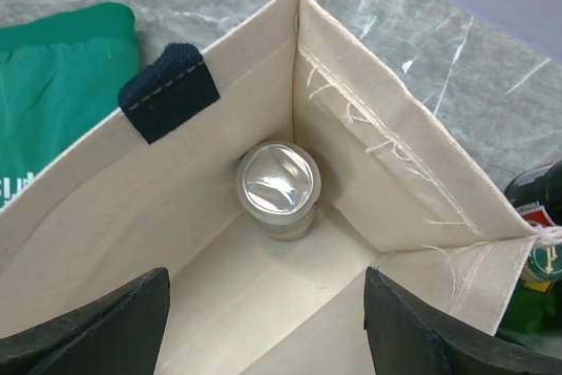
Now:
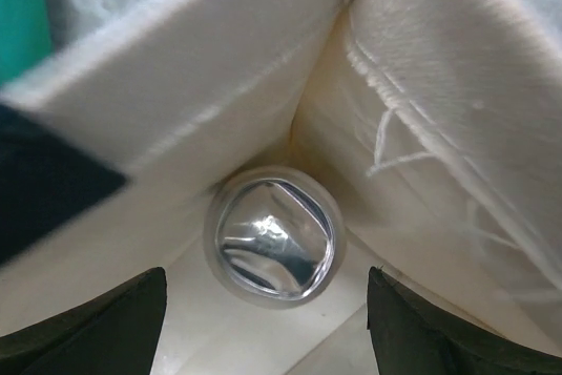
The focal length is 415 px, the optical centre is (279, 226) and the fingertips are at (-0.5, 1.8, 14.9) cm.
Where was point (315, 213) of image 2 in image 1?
[301, 164]
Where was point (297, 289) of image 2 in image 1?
[291, 207]
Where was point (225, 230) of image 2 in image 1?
[248, 174]
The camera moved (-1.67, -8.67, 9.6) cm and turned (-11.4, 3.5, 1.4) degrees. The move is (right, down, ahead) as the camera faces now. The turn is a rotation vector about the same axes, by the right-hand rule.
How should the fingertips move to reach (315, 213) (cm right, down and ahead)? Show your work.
Match in image 1: (301, 164)
Lens distortion: small
Without the rotation = (301, 164) rotated by (11.4, -3.5, -1.4) degrees = (273, 76)
Parallax in y = 76 - 213 = -137 px
Pixels from centre = 76 - 226 = -150 px
Depth = (focal length × move down - pixels from centre × move ahead) / parallax = (415 × (-8.67) - (-150) × 9.6) / (-137) = (-3598.05 - (-1440)) / (-137) = -2158.05 / (-137) = 15.8 cm
Right of the camera = (x - centre x) × depth / focal length = (315 - 279) × 15.8 / 415 = 1.4 cm
Down from the camera = (y - centre y) × depth / focal length = (213 - 226) × 15.8 / 415 = -0.5 cm
From the fingertips = (right, down, depth) - fingertips = (1.4, -0.5, 15.8) - (-0.5, 1.8, 14.9) = (1.9, -2.3, 0.9) cm
Between the fingers? no
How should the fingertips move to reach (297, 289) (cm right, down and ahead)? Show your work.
Match in image 1: (291, 207)
Lens distortion: small
Without the rotation = (291, 207) rotated by (11.4, -3.5, -1.4) degrees = (264, 122)
Parallax in y = 122 - 289 = -167 px
Pixels from centre = 122 - 226 = -104 px
Depth = (focal length × move down - pixels from centre × move ahead) / parallax = (415 × (-8.67) - (-104) × 9.6) / (-167) = (-3598.05 - (-998.4)) / (-167) = -2599.65 / (-167) = 15.6 cm
Right of the camera = (x - centre x) × depth / focal length = (297 - 279) × 15.6 / 415 = 0.7 cm
Down from the camera = (y - centre y) × depth / focal length = (289 - 226) × 15.6 / 415 = 2.4 cm
From the fingertips = (right, down, depth) - fingertips = (0.7, 2.4, 15.6) - (-0.5, 1.8, 14.9) = (1.2, 0.6, 0.7) cm
Between the fingers? yes
